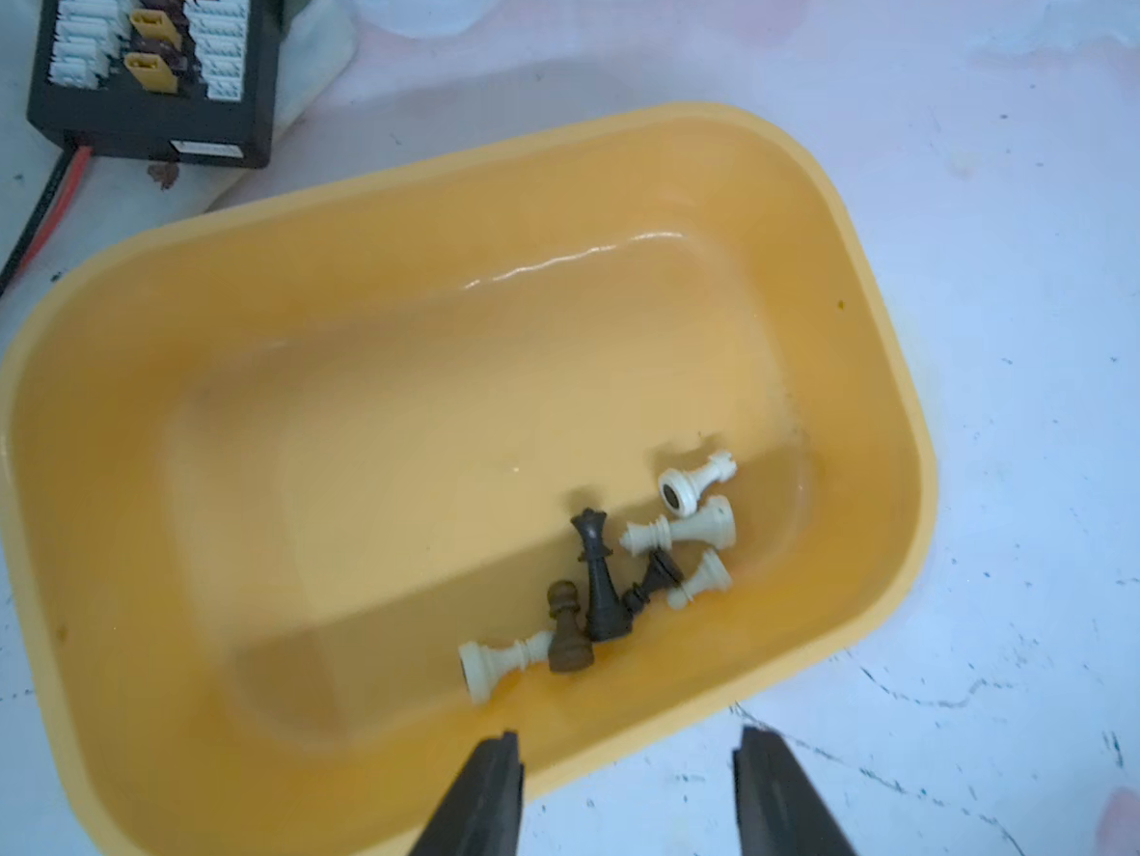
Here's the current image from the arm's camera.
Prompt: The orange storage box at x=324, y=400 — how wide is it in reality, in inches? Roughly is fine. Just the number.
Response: 6

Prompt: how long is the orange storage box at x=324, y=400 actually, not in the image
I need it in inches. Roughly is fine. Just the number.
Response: 10

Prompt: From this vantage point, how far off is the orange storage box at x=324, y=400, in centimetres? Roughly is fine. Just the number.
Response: 23

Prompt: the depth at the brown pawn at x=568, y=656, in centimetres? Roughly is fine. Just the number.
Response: 22

